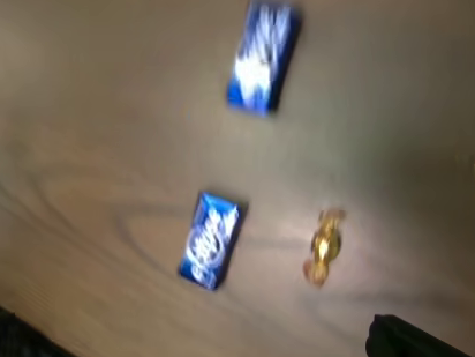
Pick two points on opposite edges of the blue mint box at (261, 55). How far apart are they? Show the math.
Real size: about 3.9 cm
Edge pixels: (237, 49), (288, 63)
Apparent size = sqrt((288 - 237)^2 + (63 - 49)^2) = 53 px
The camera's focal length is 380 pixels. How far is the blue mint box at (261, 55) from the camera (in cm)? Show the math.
Depth = focal length * real size / apparent size = 380 * 3.9 / 53 = 28.0 cm
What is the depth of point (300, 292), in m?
0.303
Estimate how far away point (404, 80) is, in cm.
25.9
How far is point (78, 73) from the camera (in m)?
0.368
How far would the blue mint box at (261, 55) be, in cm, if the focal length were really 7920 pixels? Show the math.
Depth = focal length * real size / apparent size = 7920 * 3.9 / 53 = 582.8 cm
